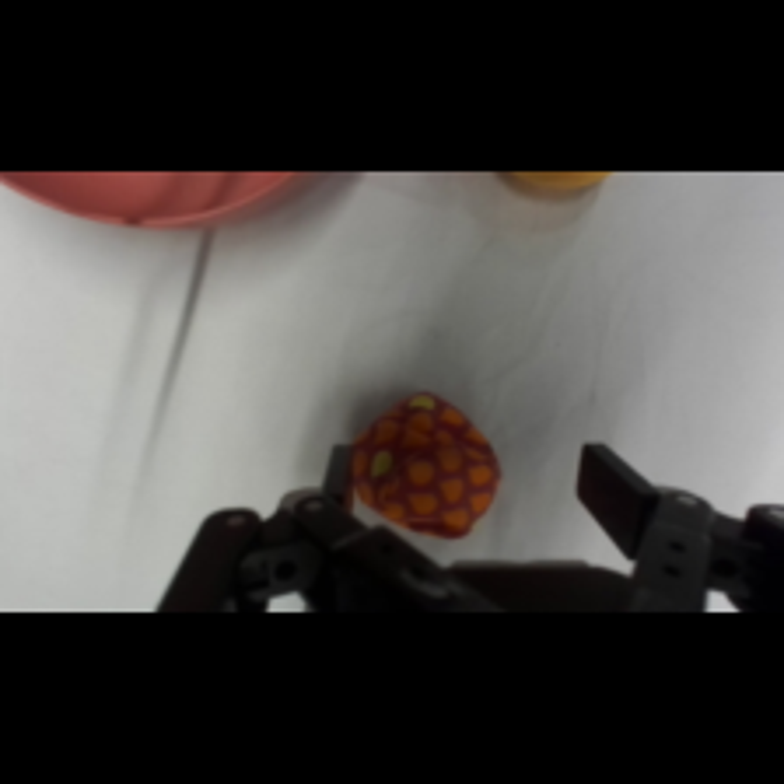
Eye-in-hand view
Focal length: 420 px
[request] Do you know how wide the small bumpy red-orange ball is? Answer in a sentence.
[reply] The true width of the small bumpy red-orange ball is 2.3 in.
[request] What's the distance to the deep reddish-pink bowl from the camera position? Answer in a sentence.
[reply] From the look of it, the deep reddish-pink bowl is 7.6 in from the camera.
